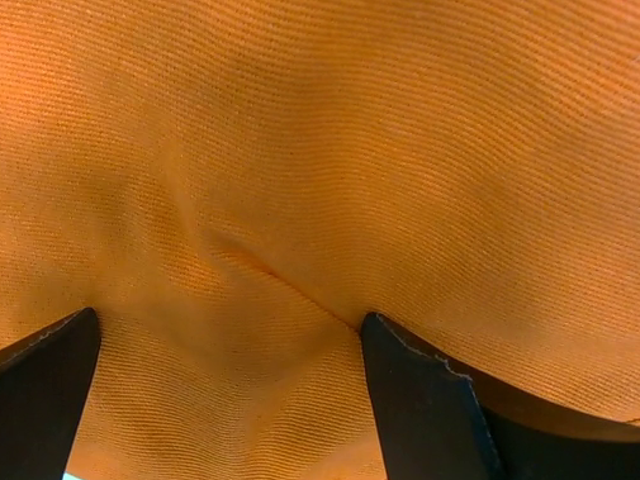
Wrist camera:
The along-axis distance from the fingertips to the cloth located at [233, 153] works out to 19 mm.
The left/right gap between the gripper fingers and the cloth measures 2 mm to the right.
